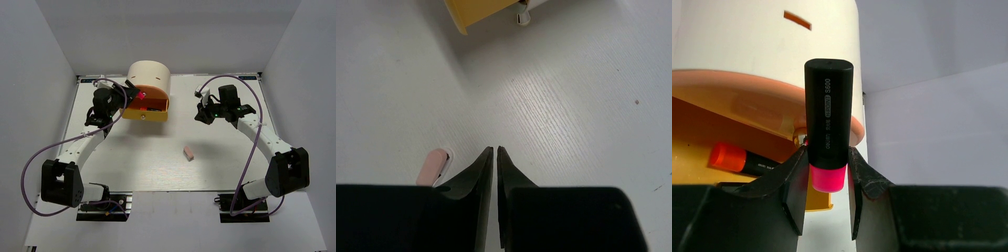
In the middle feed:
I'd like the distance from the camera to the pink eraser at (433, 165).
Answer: 27.5 centimetres
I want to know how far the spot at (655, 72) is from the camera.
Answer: 30.2 centimetres
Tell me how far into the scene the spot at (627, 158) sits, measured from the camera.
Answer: 29.6 centimetres
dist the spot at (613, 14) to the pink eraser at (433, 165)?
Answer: 34.9 centimetres
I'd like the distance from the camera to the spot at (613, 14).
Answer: 31.3 centimetres
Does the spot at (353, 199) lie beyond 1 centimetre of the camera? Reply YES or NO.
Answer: YES
